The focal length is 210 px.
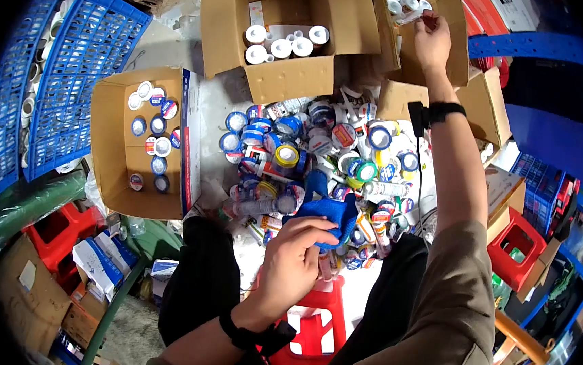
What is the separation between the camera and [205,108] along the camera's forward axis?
2.090 feet

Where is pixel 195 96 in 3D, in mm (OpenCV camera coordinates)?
(-300, -265, 561)

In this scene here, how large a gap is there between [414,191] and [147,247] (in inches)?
46.90

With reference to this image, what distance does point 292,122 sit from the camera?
59.7 cm

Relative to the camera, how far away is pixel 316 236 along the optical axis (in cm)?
25.9

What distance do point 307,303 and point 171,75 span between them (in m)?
1.018

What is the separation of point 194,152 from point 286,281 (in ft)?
1.784

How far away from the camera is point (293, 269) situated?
0.234 meters

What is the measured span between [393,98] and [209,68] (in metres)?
0.442

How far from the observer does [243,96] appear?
63.0 centimetres

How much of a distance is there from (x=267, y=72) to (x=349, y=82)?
1.053 ft

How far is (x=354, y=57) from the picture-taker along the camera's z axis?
0.534 meters

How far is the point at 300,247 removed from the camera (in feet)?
0.792

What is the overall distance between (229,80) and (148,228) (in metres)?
0.681

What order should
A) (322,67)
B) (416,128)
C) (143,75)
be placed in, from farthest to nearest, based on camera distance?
(143,75), (322,67), (416,128)

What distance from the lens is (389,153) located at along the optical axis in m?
0.611

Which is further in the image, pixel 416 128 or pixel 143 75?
pixel 143 75

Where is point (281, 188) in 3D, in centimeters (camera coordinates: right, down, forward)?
(-3.0, 1.8, 64.3)

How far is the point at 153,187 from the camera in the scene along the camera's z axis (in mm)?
694

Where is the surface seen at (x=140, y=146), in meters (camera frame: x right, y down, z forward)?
(-0.577, -0.137, 0.640)

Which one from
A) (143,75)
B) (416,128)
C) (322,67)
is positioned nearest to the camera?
(416,128)

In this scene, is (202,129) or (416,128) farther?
(202,129)
